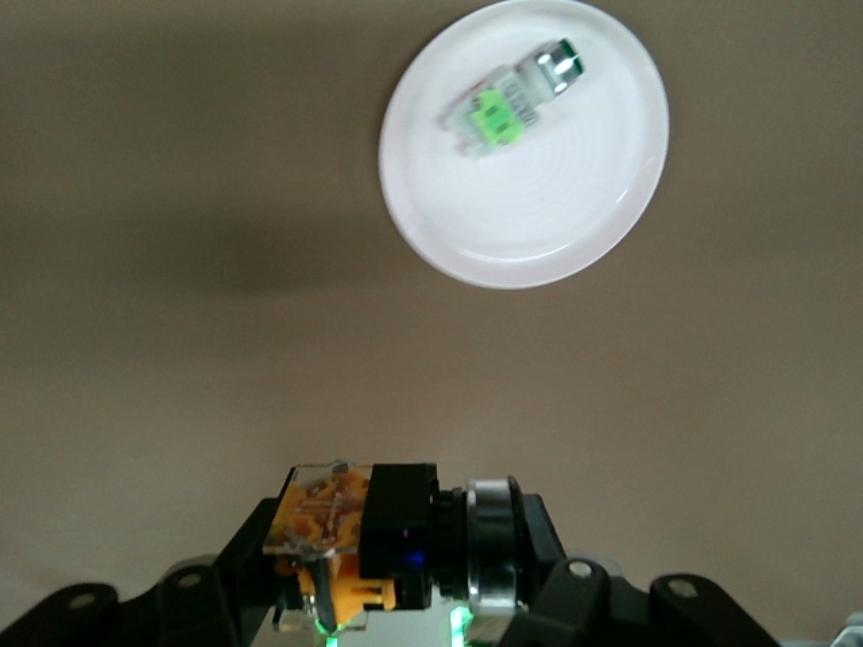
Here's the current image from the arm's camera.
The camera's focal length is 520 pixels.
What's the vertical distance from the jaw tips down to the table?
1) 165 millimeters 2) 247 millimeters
2
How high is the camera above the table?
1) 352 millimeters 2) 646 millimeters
1
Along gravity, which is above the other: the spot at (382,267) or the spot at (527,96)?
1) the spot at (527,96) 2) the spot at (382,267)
1
